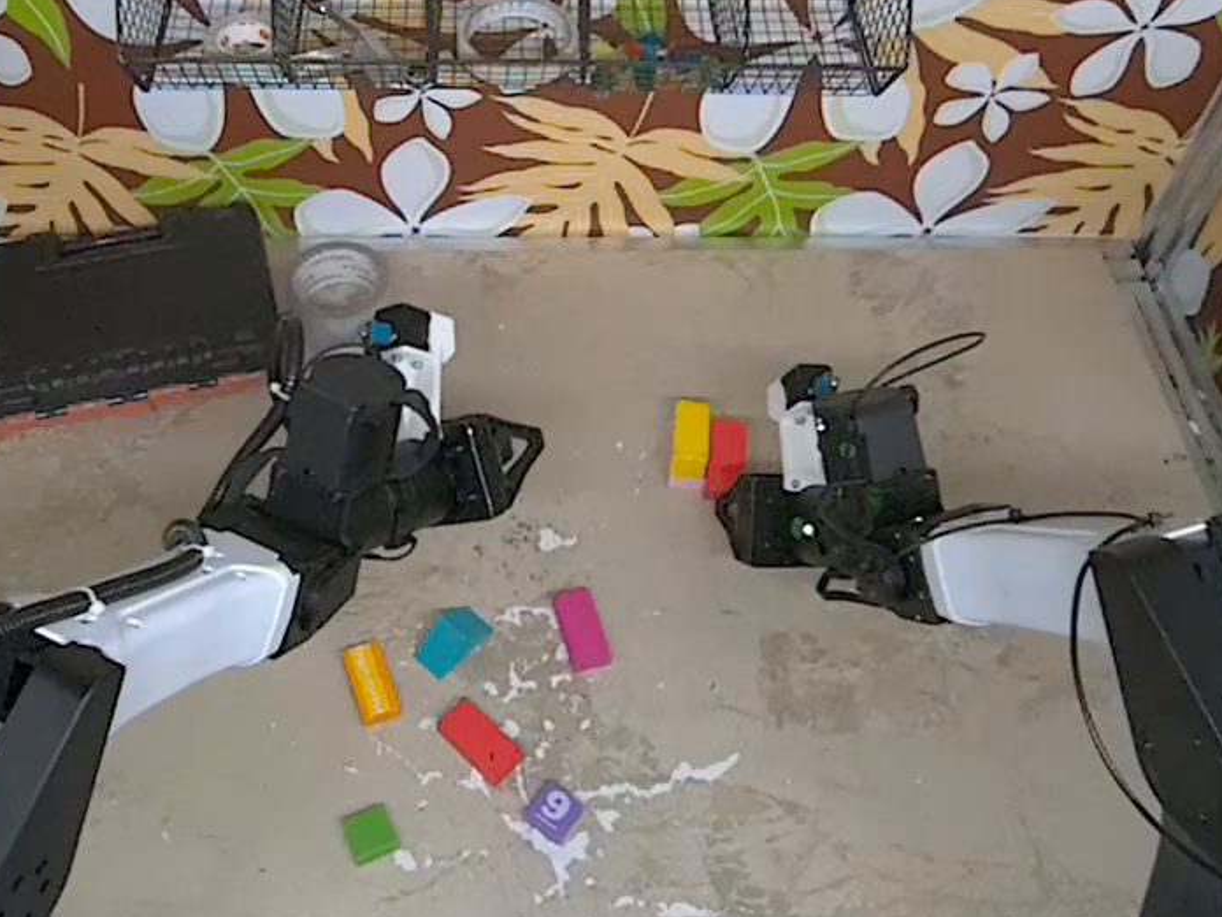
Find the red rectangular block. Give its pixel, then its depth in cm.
(462, 726), 93.1 cm
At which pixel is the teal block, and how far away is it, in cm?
(455, 633), 95.2 cm
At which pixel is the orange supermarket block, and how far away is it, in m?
(378, 696), 0.928 m
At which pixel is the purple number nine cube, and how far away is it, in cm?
(557, 812), 87.6 cm
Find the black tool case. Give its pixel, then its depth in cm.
(93, 318), 112.0 cm
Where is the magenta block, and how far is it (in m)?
(589, 649), 0.963 m
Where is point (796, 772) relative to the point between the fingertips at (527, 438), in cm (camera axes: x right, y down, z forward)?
18.9, 23.5, -0.2
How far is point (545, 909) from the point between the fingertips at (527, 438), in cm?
31.4
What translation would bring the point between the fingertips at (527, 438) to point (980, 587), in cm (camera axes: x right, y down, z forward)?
23.9, 7.1, -20.8
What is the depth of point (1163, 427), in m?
1.110
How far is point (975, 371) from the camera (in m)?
1.142
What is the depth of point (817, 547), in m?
0.888
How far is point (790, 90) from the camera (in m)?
1.118
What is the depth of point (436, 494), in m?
0.810
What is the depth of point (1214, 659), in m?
0.530
